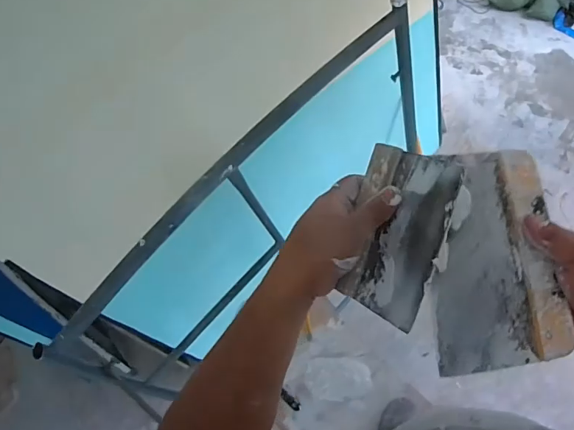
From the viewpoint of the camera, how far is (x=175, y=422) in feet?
1.277

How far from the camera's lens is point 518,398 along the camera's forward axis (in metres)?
1.845

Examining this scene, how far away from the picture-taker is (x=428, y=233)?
35.5 cm

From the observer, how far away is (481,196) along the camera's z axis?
370mm

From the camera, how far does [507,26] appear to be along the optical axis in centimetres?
269.3

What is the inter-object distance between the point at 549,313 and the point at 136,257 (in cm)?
78.6

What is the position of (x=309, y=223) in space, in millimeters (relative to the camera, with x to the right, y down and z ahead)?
(21, 8, 412)

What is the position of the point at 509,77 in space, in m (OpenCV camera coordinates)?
(1.397, -0.885, 2.541)

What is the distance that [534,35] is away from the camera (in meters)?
2.677

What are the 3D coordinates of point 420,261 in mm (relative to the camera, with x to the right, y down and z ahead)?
(108, 39, 356)

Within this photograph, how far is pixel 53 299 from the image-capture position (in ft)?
4.225

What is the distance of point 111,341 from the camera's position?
2.335 m

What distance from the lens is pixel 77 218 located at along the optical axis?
2.640 m
